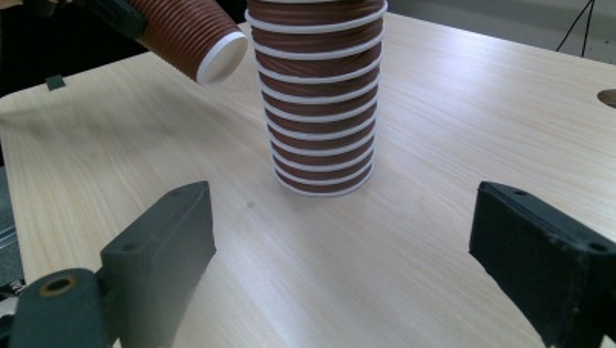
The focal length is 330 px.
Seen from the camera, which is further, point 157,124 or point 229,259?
point 157,124

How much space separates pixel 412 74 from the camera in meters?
0.409

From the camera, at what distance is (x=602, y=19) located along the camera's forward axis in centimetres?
111.7

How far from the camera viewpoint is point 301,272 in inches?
8.42

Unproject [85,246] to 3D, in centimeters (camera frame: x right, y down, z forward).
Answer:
(-16.3, 5.3, 24.3)

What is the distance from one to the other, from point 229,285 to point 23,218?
0.634 ft

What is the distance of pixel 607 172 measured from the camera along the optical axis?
0.864 feet

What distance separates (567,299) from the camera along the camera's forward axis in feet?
0.219

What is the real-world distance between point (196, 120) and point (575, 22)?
4.709 ft

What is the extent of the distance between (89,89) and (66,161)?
0.534 feet

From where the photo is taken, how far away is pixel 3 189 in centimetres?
133.4

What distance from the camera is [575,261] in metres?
0.064

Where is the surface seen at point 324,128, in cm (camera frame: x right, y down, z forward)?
(1.1, -3.0, 22.2)

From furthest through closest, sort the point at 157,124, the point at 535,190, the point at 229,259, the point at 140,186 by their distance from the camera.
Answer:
the point at 157,124 > the point at 140,186 > the point at 535,190 > the point at 229,259

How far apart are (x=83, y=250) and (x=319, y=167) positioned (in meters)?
0.180

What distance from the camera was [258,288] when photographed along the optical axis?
0.680 feet

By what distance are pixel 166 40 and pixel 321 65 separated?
161mm

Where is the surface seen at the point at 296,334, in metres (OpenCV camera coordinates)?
(-0.006, 0.090, 0.184)

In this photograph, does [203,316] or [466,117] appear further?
[466,117]

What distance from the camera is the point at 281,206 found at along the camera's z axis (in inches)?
10.19

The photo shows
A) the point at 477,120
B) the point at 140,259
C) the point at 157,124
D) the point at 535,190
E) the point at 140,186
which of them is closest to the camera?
the point at 140,259

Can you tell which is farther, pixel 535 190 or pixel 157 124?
pixel 157 124

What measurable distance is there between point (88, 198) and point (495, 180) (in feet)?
1.107
